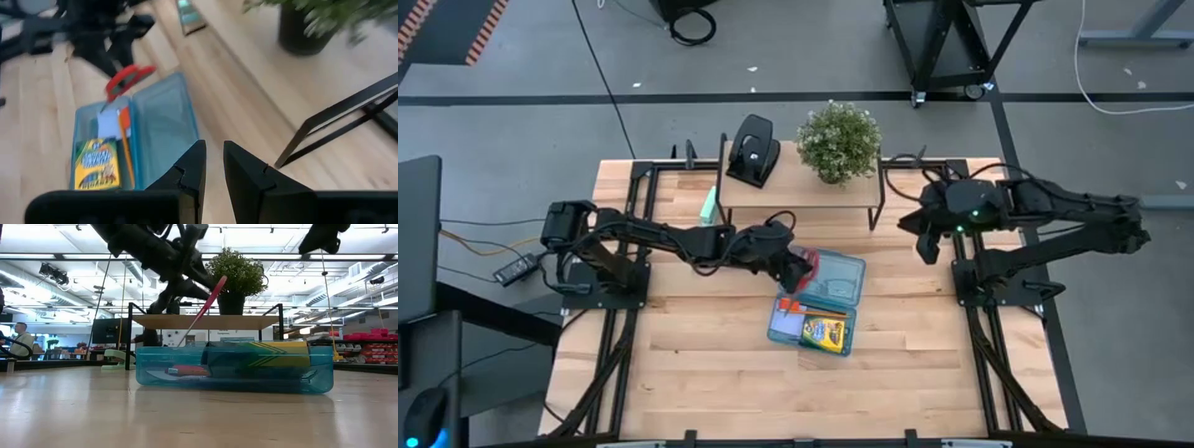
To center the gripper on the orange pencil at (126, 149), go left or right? Easy: left.
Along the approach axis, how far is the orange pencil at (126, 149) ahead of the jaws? Close to 25.5 cm.
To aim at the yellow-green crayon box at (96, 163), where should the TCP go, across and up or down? 19.6 cm to the left and 15.7 cm down, then it's aligned.
